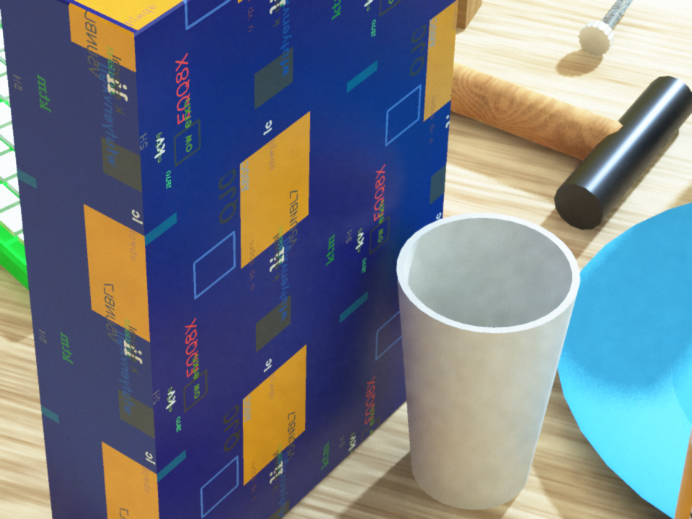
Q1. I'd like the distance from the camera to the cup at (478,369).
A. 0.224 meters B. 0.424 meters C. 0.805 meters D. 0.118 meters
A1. C

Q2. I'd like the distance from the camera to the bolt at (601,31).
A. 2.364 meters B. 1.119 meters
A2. B

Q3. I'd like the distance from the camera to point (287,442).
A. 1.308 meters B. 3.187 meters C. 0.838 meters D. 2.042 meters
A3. C

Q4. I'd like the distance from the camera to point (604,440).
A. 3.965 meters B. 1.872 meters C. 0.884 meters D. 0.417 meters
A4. C

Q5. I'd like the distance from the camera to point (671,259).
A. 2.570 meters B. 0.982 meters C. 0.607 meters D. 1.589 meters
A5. B

